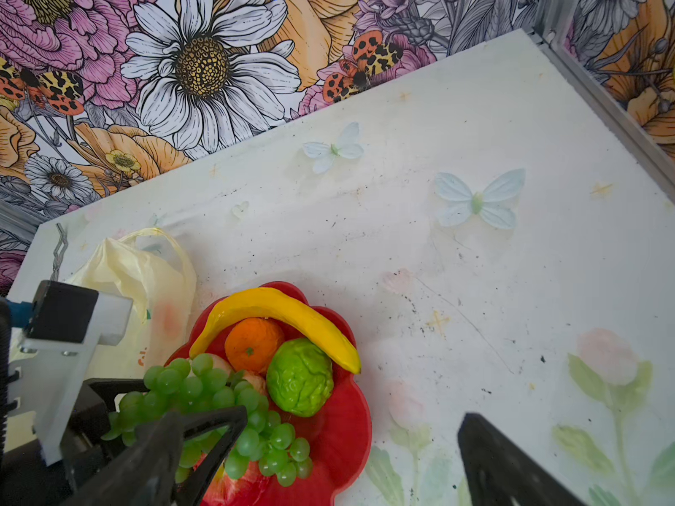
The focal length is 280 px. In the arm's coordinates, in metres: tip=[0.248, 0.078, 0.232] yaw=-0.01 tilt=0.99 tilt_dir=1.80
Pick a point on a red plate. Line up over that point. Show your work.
Red plate: pixel (347, 437)
Going straight down, the gripper lands at: (392, 426)
Error right in the image: about -0.039 m
Error up in the image: about -0.008 m
Image right, in the arm's axes = (cos(yaw), sin(yaw)) = (cos(-0.01), sin(-0.01)) = (1.000, -0.010)
Image up, in the arm's axes = (-sin(yaw), cos(yaw)) = (0.010, 1.000)
Move = error right * image right + error up * image up = -0.039 * (1.000, -0.010) + (-0.008) * (0.010, 1.000) = (-0.039, -0.008) m
Target = tip + move = (0.248, 0.078) + (-0.039, -0.008) = (0.209, 0.070) m
Length of the move = sqrt((-0.039)^2 + (-0.008)^2) = 0.040 m
Lined up already (within 0.02 m)? 0.040 >= 0.02, so no
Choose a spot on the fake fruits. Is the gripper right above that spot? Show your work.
Fake fruits: pixel (266, 346)
Going straight down, the gripper lands at: (392, 426)
Error right in the image: about -0.122 m
Error up in the image: about 0.074 m
Image right, in the arm's axes = (cos(yaw), sin(yaw)) = (cos(-0.01), sin(-0.01)) = (1.000, -0.010)
Image up, in the arm's axes = (-sin(yaw), cos(yaw)) = (0.010, 1.000)
Move = error right * image right + error up * image up = -0.122 * (1.000, -0.010) + 0.074 * (0.010, 1.000) = (-0.121, 0.075) m
Target = tip + move = (0.248, 0.078) + (-0.121, 0.075) = (0.127, 0.153) m
Length of the move = sqrt((-0.121)^2 + 0.075^2) = 0.142 m
Lined up (within 0.02 m)? 0.142 >= 0.02, so no
